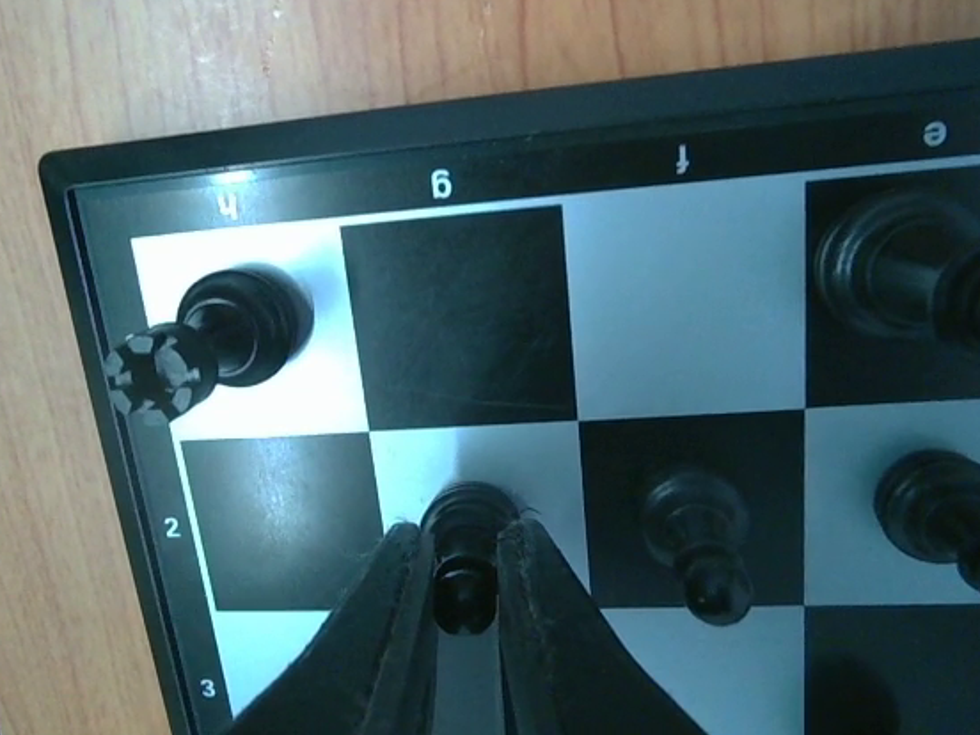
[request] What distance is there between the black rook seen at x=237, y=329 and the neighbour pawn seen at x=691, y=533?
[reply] The vector from the black rook to the neighbour pawn has a length of 2.6 inches.
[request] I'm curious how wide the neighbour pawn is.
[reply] Side to side, the width of the neighbour pawn is about 0.8 inches.
